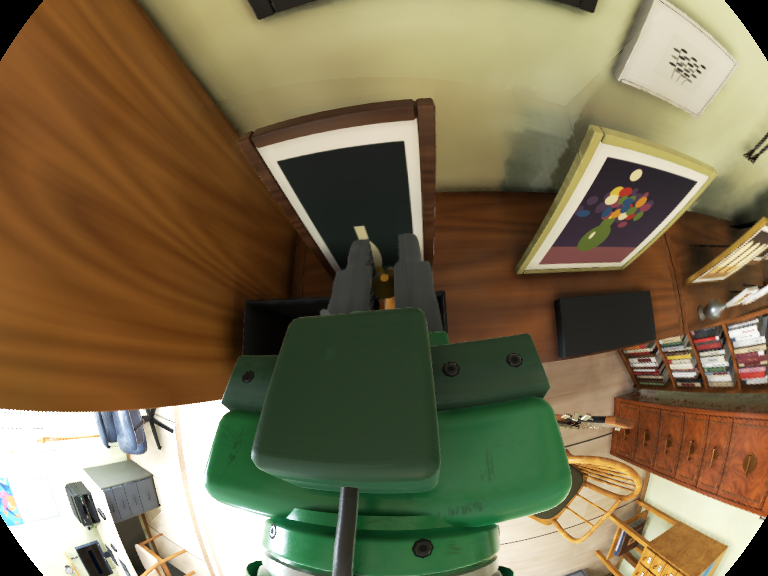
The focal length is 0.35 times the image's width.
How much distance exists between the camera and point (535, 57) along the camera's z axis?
173mm

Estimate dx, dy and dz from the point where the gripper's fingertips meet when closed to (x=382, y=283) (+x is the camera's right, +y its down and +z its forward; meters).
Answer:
(-0.003, 0.016, -0.028)

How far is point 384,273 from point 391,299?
0.059ft

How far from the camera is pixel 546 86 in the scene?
206mm

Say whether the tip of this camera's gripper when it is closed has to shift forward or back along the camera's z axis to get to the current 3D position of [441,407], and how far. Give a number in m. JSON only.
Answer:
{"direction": "back", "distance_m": 0.098}

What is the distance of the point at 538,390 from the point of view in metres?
0.056

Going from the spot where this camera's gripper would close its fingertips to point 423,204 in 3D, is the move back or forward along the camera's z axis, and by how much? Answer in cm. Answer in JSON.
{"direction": "forward", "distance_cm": 6.2}

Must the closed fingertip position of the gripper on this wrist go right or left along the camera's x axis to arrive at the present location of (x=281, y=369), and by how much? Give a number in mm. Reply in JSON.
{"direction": "left", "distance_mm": 22}

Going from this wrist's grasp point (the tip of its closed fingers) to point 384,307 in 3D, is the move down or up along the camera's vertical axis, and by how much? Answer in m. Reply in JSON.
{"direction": "down", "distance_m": 0.031}

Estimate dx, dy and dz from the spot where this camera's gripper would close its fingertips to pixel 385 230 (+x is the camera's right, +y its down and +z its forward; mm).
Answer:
(0, -38, 101)

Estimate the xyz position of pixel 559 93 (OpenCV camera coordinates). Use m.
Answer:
(0.207, -0.230, 0.210)

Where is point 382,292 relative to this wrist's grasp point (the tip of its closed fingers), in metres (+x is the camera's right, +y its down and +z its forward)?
(-0.003, 0.021, -0.026)

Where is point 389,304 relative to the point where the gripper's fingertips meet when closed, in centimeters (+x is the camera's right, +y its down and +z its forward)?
(0.1, 2.8, -0.9)

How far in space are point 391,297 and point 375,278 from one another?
0.041ft

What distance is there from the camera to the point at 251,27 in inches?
5.59

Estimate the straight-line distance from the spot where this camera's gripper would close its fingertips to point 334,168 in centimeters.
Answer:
8.4

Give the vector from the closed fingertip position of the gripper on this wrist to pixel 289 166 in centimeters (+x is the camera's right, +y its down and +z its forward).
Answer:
(-7.2, -7.2, 2.1)

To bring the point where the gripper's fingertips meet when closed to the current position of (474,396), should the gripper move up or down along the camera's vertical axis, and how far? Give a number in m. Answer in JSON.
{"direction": "down", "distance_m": 0.045}

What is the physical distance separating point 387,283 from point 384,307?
43 mm

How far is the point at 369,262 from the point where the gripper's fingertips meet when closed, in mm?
22
